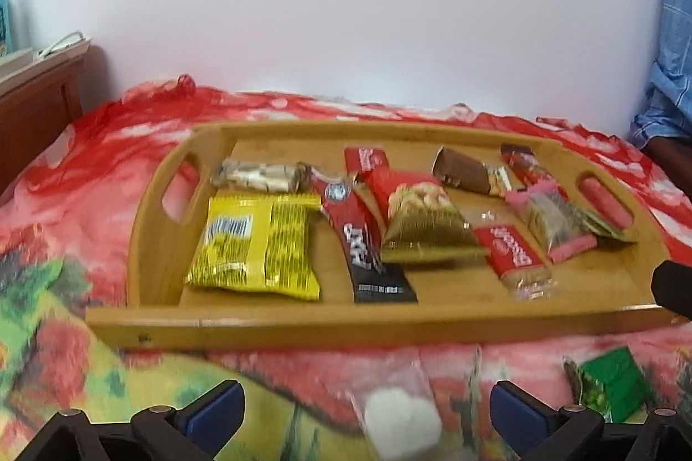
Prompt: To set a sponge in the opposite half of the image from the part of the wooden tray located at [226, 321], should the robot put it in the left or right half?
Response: right

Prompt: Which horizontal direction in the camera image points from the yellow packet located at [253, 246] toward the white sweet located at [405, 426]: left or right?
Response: right

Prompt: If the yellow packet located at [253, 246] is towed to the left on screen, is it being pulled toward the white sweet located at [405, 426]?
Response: no

